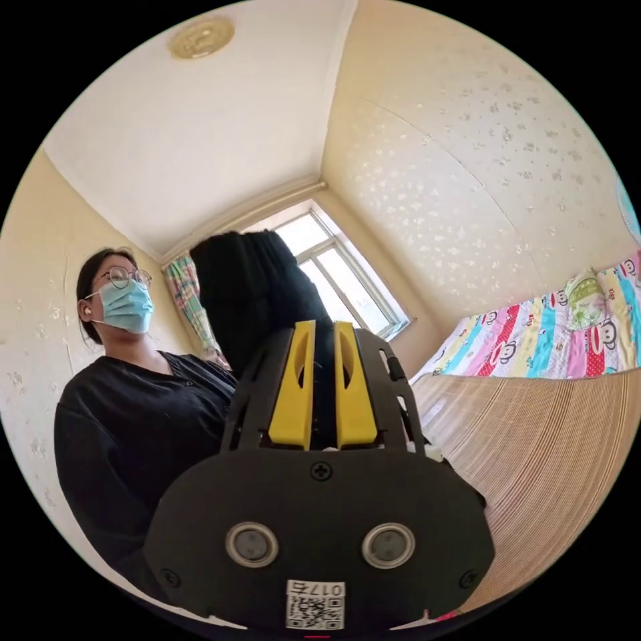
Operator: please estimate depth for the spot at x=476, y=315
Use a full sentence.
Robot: The spot at x=476, y=315 is at a depth of 4.7 ft.
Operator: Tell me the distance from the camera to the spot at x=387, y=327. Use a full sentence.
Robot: The spot at x=387, y=327 sits 7.2 ft from the camera.
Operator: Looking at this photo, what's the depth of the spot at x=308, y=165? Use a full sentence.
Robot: The spot at x=308, y=165 lies at roughly 6.5 ft from the camera.
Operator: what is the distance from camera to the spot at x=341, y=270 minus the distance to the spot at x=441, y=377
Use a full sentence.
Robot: Compared with the spot at x=441, y=377, the spot at x=341, y=270 is farther from the lens by 4.1 ft.
